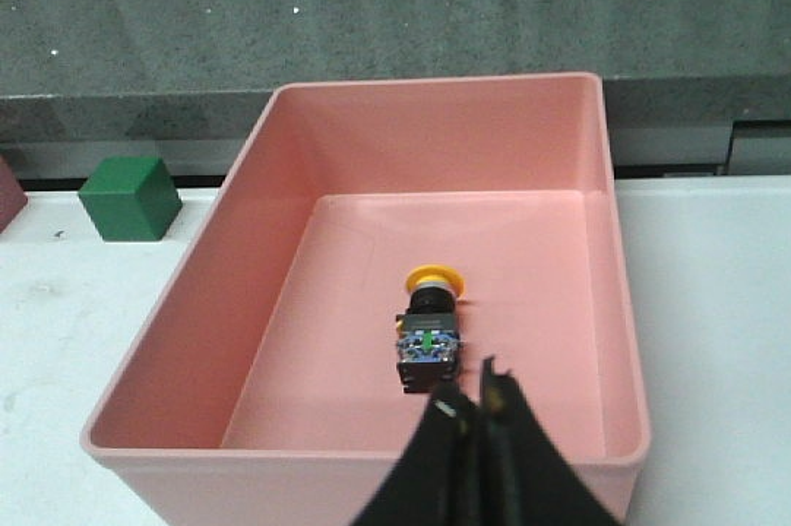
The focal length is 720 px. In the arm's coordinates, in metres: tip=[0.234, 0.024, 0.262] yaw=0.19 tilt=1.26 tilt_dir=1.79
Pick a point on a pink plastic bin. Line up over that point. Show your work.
Pink plastic bin: pixel (255, 414)
Where the gripper would land: below the image
Error right in the image ~ -0.156 m
Error up in the image ~ 0.205 m
Image right, in the arm's axes = (cos(yaw), sin(yaw)) = (cos(0.19), sin(0.19)) = (0.982, 0.189)
Image up, in the arm's axes = (-sin(yaw), cos(yaw)) = (-0.189, 0.982)
Move = error right * image right + error up * image up = -0.156 * (0.982, 0.189) + 0.205 * (-0.189, 0.982) = (-0.192, 0.172) m
Target = tip + move = (0.234, 0.024) + (-0.192, 0.172) = (0.042, 0.196) m
Distance to move = sqrt((-0.192)**2 + 0.172**2) = 0.258 m
Lined up already (within 0.02 m)? 0.258 >= 0.02, so no
